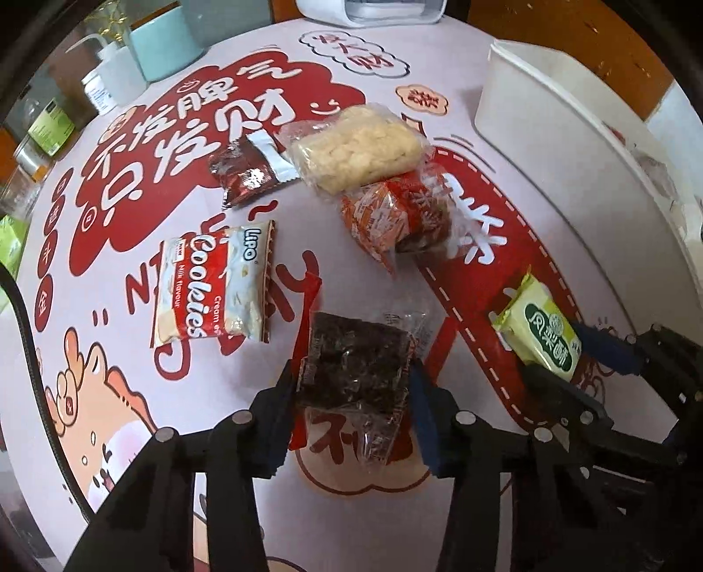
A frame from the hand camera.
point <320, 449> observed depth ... 12 cm
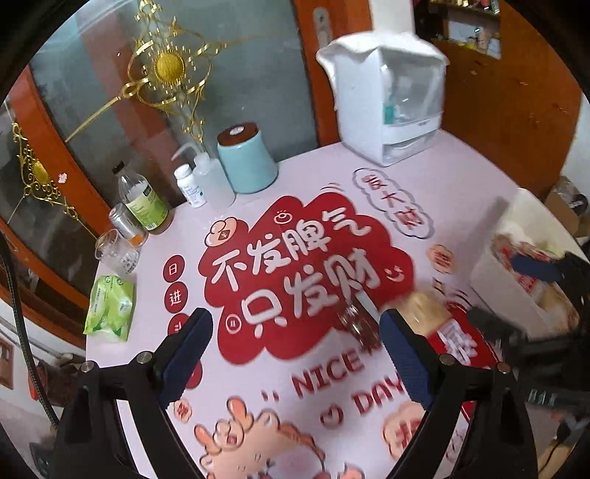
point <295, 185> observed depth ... 48 cm
